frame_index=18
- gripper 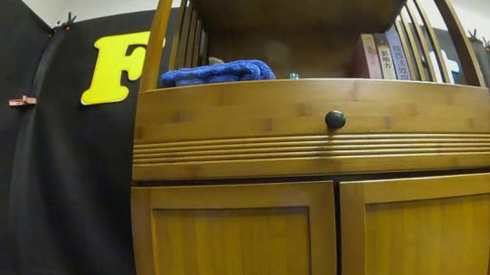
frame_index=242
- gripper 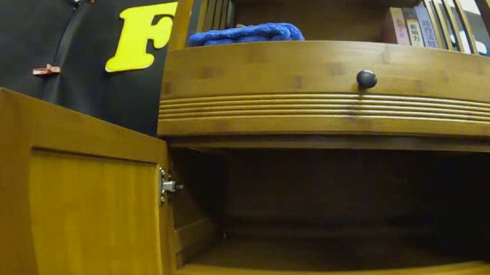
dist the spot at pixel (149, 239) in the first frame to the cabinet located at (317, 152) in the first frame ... 258 millimeters.
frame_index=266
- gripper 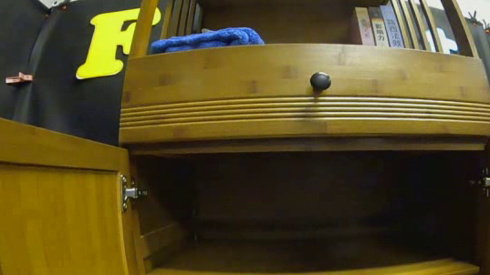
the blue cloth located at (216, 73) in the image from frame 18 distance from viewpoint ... 476 millimeters.
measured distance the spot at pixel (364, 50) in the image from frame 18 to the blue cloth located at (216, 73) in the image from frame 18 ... 426 millimeters.
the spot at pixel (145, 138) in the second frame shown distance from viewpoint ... 341 millimeters.
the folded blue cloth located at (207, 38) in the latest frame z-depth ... 470 millimeters.
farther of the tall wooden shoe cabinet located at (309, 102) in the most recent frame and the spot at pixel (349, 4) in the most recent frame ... The spot at pixel (349, 4) in the most recent frame.
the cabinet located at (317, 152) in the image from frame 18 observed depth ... 364 millimeters.
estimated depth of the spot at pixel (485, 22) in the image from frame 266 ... 929 millimeters.
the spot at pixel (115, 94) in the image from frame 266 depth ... 890 millimeters.
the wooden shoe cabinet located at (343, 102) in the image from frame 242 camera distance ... 355 millimeters.
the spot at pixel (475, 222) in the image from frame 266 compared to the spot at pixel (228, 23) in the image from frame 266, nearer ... The spot at pixel (475, 222) in the image from frame 266.
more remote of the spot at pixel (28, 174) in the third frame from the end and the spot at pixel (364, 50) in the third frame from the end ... The spot at pixel (28, 174) in the third frame from the end.
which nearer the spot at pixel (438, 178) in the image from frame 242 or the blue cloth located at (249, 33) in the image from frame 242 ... The blue cloth located at (249, 33) in the image from frame 242.
